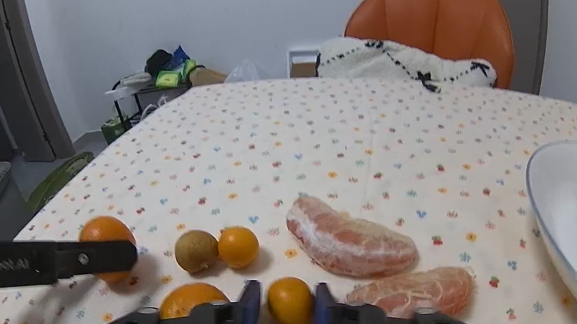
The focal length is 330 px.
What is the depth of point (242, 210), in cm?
24.1
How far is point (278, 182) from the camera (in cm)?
26.3
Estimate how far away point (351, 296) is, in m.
0.158
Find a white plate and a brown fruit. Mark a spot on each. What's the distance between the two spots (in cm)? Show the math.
White plate: at (561, 171), depth: about 18.9 cm
Brown fruit: at (196, 248), depth: about 18.6 cm
Difference across the image: about 27.2 cm
Depth difference = 18.9 - 18.6 = 0.3 cm
Total distance = sqrt(difference across the image^2 + depth difference^2) = sqrt(27.2^2 + 0.3^2) = 27.2 cm
